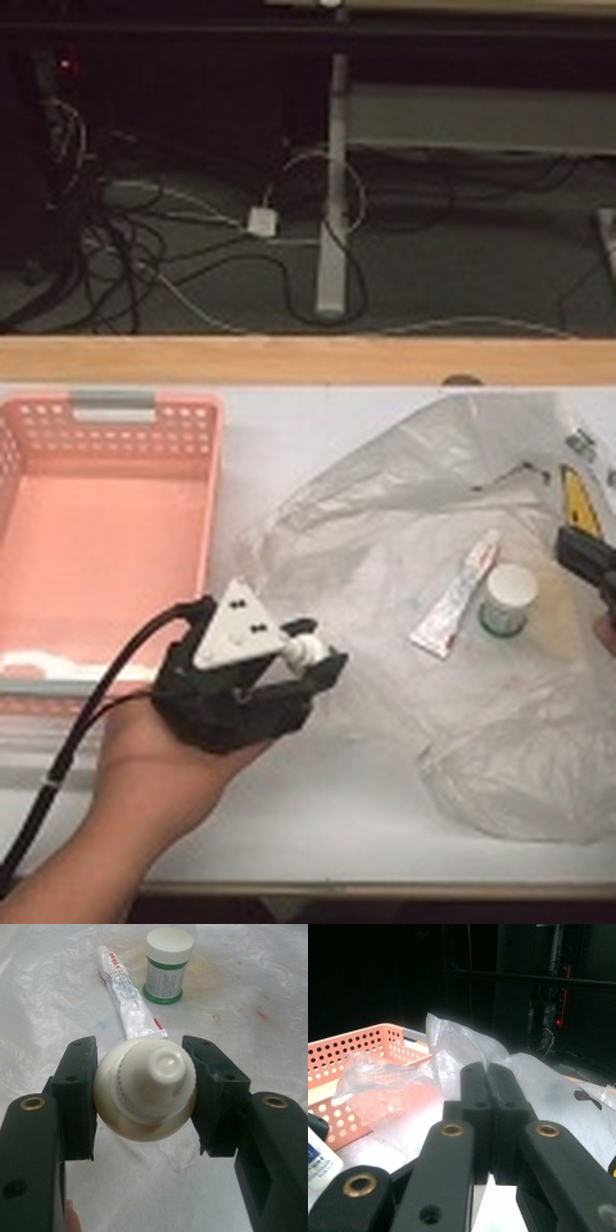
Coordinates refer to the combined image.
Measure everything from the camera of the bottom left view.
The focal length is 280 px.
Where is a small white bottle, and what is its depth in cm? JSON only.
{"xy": [148, 1092], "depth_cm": 8.1}
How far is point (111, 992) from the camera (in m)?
0.264
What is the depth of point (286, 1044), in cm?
23.9
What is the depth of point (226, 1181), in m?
0.170
